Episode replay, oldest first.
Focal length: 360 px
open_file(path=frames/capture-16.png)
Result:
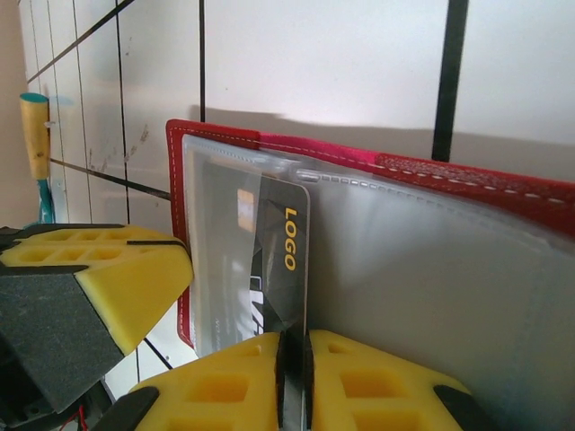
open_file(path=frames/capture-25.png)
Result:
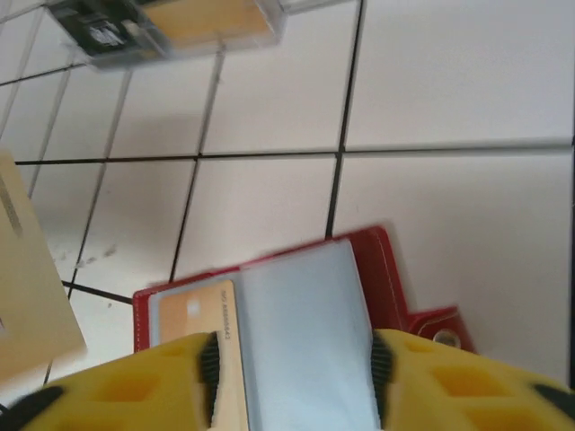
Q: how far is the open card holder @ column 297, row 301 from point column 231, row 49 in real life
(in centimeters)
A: 17.8 cm.
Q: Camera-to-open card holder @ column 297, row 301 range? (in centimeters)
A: 16.7 cm.
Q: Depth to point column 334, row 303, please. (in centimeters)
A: 15.9 cm.
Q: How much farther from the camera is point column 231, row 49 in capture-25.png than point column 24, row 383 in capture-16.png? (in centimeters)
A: 11.6 cm.
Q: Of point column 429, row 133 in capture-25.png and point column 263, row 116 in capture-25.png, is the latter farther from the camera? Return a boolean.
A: True
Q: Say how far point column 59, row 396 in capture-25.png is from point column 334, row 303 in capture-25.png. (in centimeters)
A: 11.5 cm.
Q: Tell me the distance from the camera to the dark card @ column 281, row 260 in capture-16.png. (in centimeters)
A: 9.4 cm.
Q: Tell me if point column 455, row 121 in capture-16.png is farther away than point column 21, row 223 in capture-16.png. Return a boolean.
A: False
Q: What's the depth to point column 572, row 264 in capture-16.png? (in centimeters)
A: 5.5 cm.
